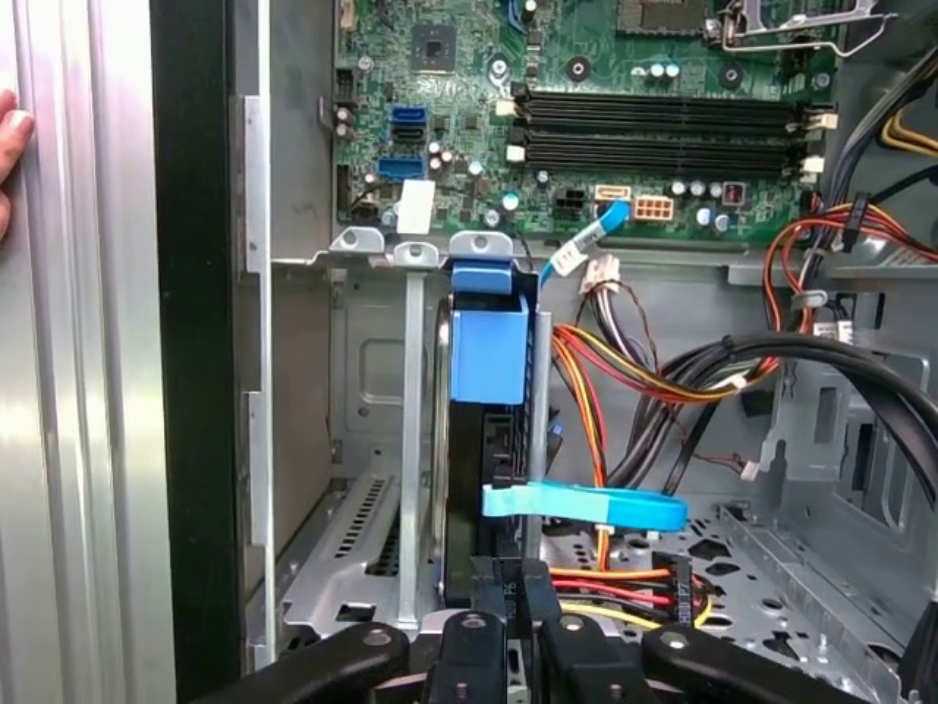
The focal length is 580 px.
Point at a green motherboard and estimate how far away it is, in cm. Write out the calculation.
Pixel: (455, 59)
Opposite edges: (336, 112), (753, 123)
Span in pixels = sqrt((753 - 336)^2 + (123 - 112)^2) = 417 px
Physical span ≈ 20.3 cm
Depth = focal length * physical span / span in pixels = 580 * 20.3 / 417 = 28.2 cm
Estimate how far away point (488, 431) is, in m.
0.171
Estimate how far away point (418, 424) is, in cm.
17.1
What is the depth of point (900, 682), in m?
0.180
